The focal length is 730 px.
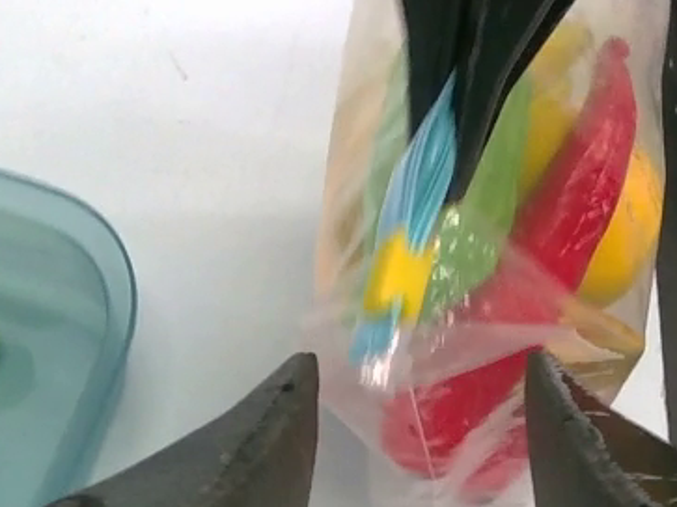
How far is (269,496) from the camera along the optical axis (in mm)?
103

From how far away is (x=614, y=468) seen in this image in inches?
3.29

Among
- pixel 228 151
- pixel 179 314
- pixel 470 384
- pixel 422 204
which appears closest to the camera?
pixel 422 204

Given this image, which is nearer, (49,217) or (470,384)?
(470,384)

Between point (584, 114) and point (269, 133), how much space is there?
0.920 feet

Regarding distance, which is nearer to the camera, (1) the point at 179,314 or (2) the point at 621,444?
(2) the point at 621,444

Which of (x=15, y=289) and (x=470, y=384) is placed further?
(x=15, y=289)

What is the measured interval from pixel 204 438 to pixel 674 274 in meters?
0.358

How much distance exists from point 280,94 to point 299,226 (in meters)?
0.105

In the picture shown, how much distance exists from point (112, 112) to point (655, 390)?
36.9cm

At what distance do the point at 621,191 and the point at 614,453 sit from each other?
0.465 feet

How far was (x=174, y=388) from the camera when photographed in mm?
383

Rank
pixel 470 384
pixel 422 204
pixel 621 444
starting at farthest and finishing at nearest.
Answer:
pixel 470 384
pixel 422 204
pixel 621 444

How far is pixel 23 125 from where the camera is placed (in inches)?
19.28

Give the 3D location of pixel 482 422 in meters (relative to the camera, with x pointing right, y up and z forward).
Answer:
(0.044, -0.052, 0.220)

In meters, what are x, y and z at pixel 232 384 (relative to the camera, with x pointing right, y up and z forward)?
(-0.054, -0.068, 0.381)

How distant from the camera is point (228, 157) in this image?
1.511ft

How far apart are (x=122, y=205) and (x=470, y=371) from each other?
0.984 feet

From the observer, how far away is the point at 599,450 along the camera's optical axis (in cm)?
9.0

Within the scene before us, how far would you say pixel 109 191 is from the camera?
455mm

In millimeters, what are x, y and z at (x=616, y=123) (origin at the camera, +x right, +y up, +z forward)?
(85, 40, 216)

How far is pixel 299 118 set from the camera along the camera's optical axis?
0.472 metres

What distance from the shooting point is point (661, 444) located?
0.092 meters
